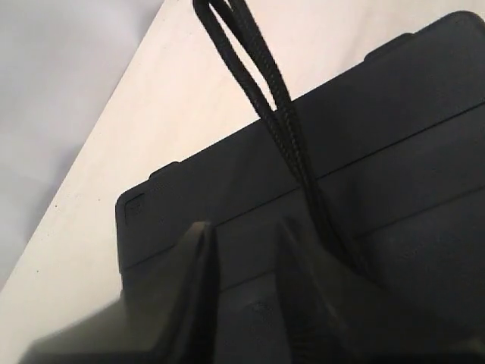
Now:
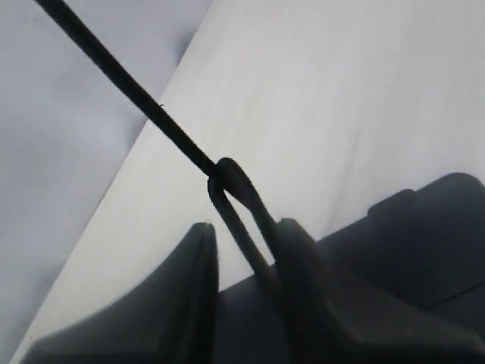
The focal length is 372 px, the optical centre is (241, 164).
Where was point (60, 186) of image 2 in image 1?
[72, 73]
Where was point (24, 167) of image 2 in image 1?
[36, 49]
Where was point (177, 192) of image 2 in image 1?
[188, 79]
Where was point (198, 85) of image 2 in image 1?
out of view
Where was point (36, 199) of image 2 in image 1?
[50, 83]
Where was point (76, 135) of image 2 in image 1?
[85, 21]
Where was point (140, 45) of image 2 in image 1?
out of view
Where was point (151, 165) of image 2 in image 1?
[162, 56]
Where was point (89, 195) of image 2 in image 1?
[101, 85]
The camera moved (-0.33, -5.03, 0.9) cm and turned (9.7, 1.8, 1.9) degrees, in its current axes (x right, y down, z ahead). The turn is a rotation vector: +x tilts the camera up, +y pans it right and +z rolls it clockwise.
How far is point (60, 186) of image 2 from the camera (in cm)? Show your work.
Same point in image 1: (72, 73)
Lens distortion: small
With the camera's turn undone = (72, 73) rotated by (-9.7, -1.8, -1.9) degrees = (60, 143)
Parallax in y = 143 - 186 = -43 px
Pixels from centre = 143 - 164 = -21 px
Depth = (focal length × move down - pixels from centre × move ahead) / parallax = (372 × (-5.03) - (-21) × 0.9) / (-43) = (-1871.16 - (-18.9)) / (-43) = -1852.26 / (-43) = 43.1 cm
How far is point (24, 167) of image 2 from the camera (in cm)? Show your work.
Same point in image 1: (36, 49)
Lens distortion: small
With the camera's turn undone = (36, 49) rotated by (-9.7, -1.8, -1.9) degrees = (25, 121)
Parallax in y = 121 - 167 = -46 px
Pixels from centre = 121 - 164 = -43 px
Depth = (focal length × move down - pixels from centre × move ahead) / parallax = (372 × (-5.03) - (-43) × 0.9) / (-46) = (-1871.16 - (-38.7)) / (-46) = -1832.46 / (-46) = 39.8 cm
